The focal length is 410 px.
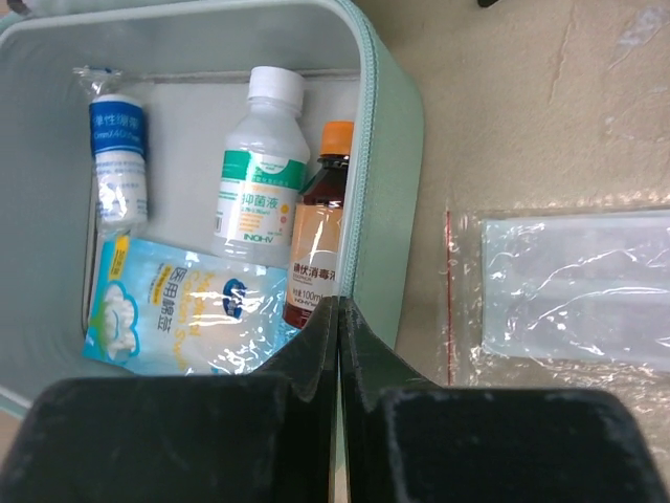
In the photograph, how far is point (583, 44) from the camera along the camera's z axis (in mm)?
187

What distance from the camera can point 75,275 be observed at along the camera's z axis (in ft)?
0.976

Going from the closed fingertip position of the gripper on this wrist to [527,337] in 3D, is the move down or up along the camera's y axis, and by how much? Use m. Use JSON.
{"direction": "down", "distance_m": 0.021}

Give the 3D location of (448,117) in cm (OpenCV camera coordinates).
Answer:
(5.4, -7.2, 21.3)

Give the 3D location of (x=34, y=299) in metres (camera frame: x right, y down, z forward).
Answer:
(-0.208, 0.028, 0.273)

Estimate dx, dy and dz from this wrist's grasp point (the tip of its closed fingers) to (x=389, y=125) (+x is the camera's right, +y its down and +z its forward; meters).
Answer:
(0.020, -0.070, 0.012)

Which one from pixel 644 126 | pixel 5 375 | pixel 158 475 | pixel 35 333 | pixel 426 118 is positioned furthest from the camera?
pixel 35 333

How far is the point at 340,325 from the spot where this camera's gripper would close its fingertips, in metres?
0.035

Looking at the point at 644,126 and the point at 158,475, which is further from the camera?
the point at 644,126

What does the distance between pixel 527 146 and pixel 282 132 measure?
12.0cm

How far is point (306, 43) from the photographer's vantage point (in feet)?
0.644

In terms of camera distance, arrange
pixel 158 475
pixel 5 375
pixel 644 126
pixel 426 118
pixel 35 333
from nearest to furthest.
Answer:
pixel 158 475 → pixel 644 126 → pixel 426 118 → pixel 5 375 → pixel 35 333

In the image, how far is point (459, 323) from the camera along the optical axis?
0.212 metres

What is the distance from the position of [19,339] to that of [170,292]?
0.110 meters

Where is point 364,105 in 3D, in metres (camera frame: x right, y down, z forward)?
(0.008, -0.053, 0.144)

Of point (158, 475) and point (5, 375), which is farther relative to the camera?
point (5, 375)

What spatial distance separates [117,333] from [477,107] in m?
0.255

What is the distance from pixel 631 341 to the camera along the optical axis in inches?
7.09

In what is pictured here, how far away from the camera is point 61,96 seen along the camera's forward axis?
267 millimetres

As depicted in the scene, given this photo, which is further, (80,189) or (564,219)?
(80,189)

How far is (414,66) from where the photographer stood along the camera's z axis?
0.717 feet

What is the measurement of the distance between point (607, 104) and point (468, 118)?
61 millimetres

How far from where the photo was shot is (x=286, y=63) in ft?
0.736

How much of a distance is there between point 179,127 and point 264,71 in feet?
0.335

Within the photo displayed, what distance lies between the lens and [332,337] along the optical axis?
103 millimetres

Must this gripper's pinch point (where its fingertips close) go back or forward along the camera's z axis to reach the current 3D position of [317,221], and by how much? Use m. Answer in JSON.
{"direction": "forward", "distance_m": 0.037}

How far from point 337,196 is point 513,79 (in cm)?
10.6
